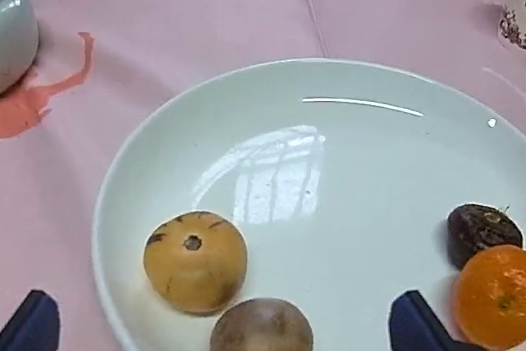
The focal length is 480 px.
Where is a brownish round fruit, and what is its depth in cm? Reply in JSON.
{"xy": [262, 345], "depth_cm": 17.5}
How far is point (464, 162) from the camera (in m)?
0.278
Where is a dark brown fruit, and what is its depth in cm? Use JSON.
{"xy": [485, 231], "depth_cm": 21.4}
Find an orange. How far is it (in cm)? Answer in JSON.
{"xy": [502, 296], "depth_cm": 17.0}
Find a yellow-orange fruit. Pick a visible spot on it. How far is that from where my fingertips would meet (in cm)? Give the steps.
Where the fingertips would meet: at (221, 290), depth ≈ 13.1 cm
Yellow-orange fruit: at (196, 261), depth ≈ 20.1 cm
Ahead = object depth - fingertip depth = 20.1 - 13.1 = 7.0 cm
Right of the fingertips ≈ -1.1 cm
Down from the fingertips ≈ 0.6 cm
Distance = sqrt(ahead^2 + right^2 + down^2) = sqrt(7.0^2 + (-1.1)^2 + 0.6^2) = 7.1 cm
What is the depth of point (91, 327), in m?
0.216
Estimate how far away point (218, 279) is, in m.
0.201
